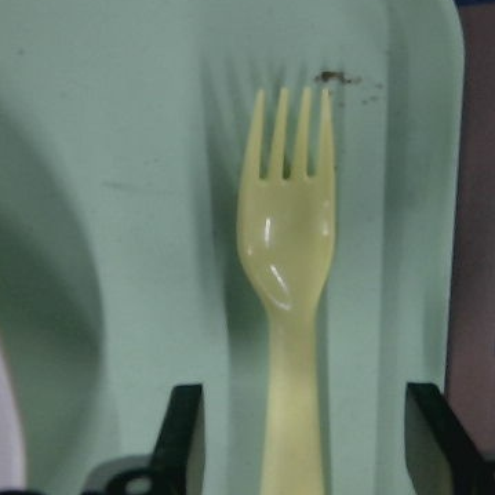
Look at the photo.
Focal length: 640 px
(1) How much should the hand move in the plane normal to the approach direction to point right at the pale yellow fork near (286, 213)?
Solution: left: 0.4 centimeters / up: 5.0 centimeters
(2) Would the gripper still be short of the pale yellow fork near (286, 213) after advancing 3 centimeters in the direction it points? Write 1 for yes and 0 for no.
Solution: 0
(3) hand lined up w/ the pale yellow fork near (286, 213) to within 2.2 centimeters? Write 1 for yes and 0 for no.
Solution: 0
